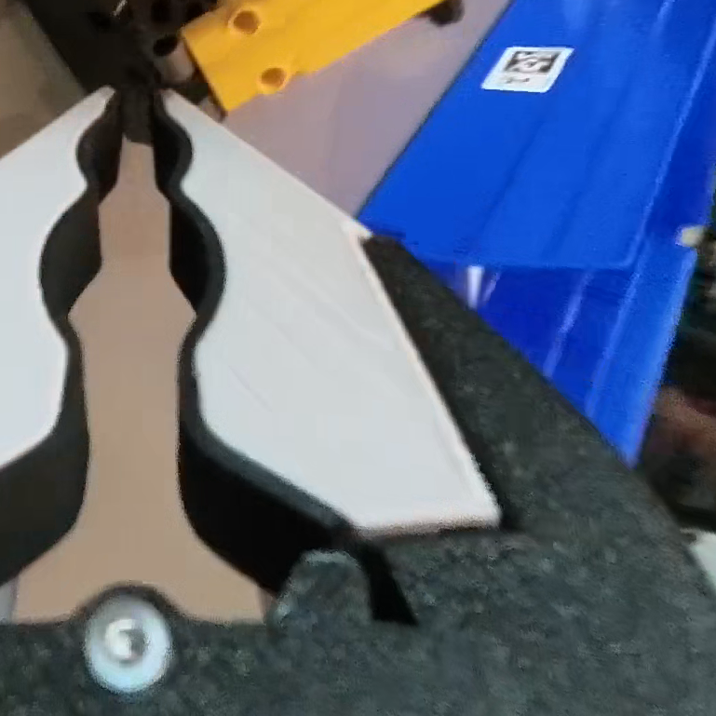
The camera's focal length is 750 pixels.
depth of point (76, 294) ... 0.101 m
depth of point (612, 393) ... 0.509 m
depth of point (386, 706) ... 0.059 m
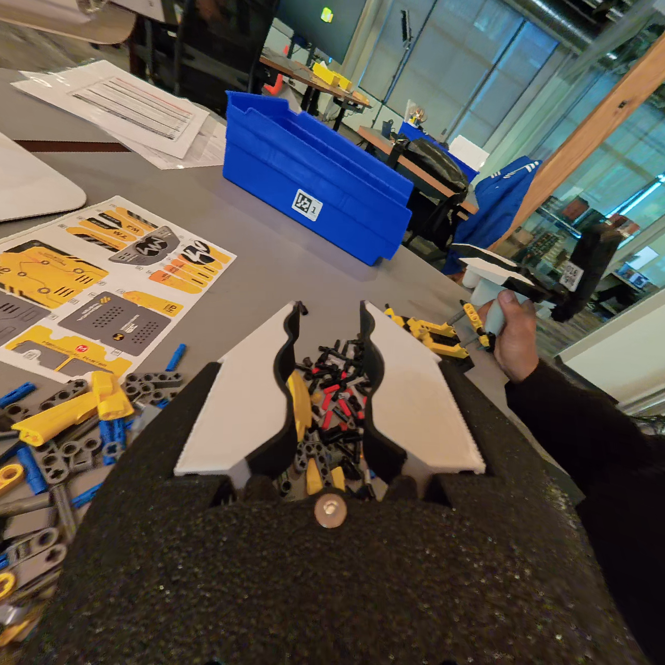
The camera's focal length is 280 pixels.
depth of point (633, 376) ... 2.383 m
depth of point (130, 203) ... 0.286 m
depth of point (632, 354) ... 2.318 m
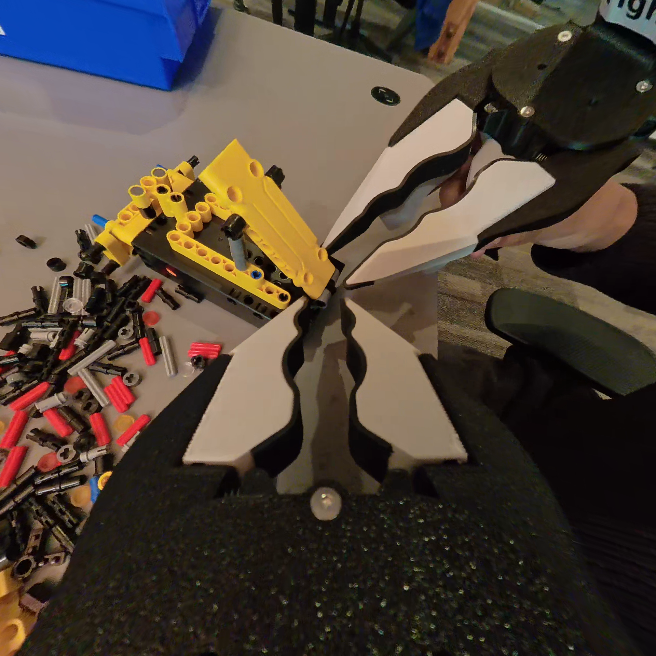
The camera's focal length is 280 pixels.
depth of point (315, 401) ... 0.161 m
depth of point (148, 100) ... 0.234 m
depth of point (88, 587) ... 0.045 m
